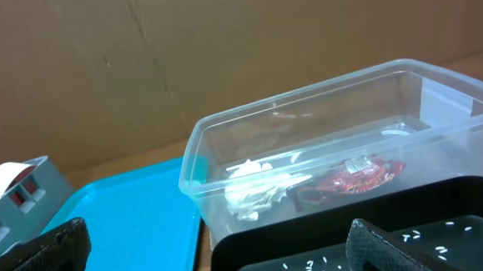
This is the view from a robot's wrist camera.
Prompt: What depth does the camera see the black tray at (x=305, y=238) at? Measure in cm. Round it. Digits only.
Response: 27

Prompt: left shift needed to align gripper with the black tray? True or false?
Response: false

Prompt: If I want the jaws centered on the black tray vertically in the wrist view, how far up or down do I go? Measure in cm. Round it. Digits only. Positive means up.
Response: -14

